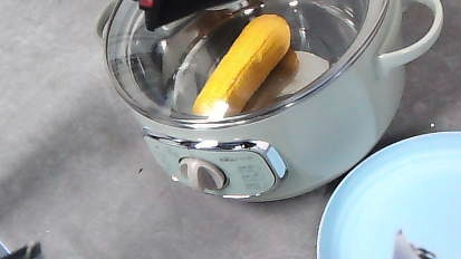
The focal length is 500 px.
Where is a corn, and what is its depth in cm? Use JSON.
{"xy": [257, 49], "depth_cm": 44.6}
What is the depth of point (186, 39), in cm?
49.8
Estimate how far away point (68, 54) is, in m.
0.677
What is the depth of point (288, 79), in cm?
48.9
